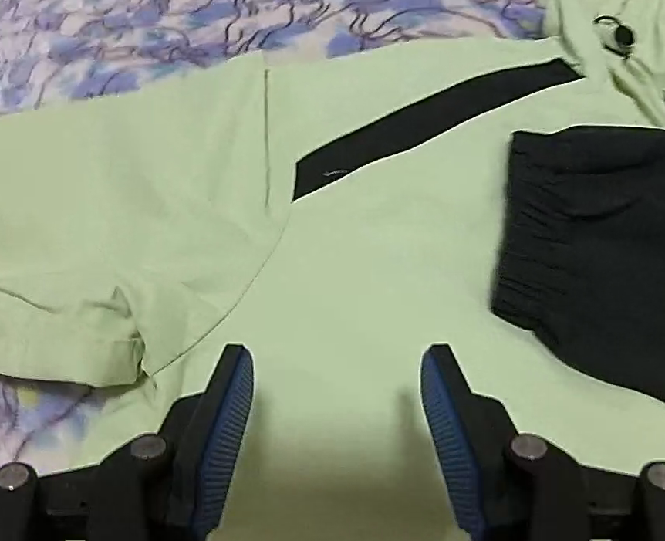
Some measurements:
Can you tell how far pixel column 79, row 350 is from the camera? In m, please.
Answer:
Looks like 0.158 meters.
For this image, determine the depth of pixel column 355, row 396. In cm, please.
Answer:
16.4 centimeters from the camera.
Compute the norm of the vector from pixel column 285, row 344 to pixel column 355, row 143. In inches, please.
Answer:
roughly 4.6 inches
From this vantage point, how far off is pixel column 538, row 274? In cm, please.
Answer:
19.2 centimeters, roughly.
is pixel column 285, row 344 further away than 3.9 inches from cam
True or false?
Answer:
true
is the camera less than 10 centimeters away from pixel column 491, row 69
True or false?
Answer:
false
